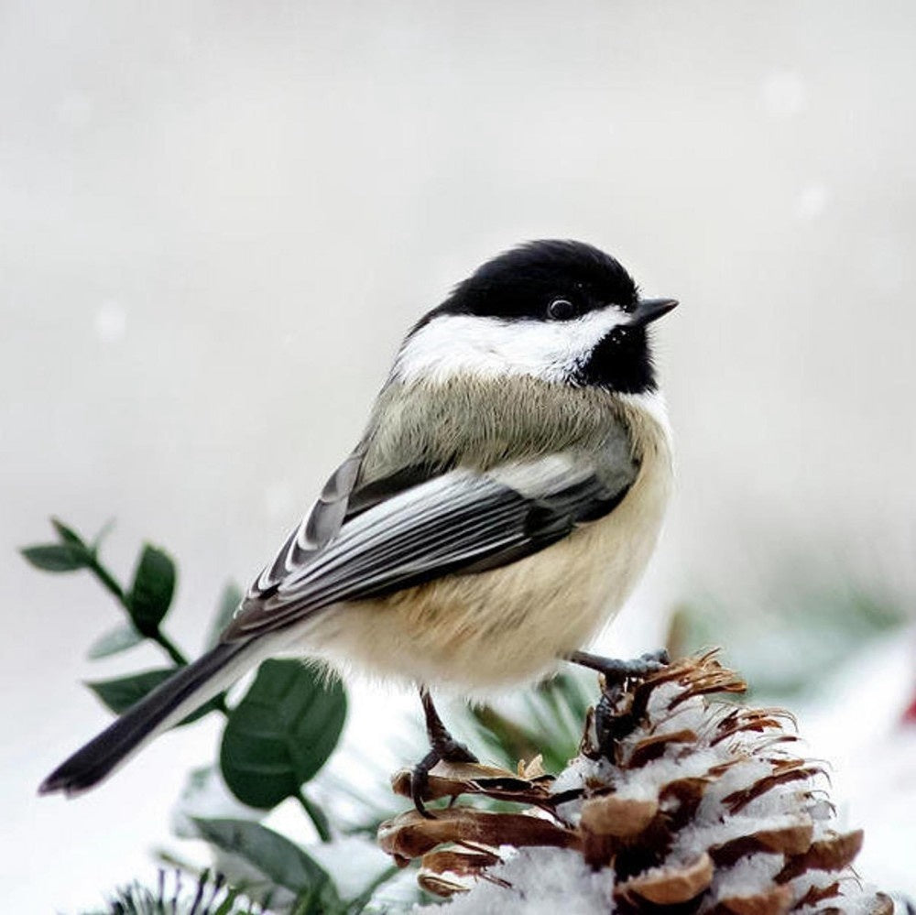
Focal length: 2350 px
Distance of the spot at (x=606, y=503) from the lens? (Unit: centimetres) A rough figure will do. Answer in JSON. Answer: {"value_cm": 37}
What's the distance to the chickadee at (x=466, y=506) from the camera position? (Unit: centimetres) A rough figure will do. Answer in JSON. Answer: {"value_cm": 36}
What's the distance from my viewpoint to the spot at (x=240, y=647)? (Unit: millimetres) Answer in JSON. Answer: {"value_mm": 313}
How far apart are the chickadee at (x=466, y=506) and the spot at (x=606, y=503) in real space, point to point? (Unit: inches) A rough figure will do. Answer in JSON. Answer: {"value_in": 1}
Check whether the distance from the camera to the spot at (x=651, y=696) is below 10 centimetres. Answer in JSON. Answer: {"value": false}
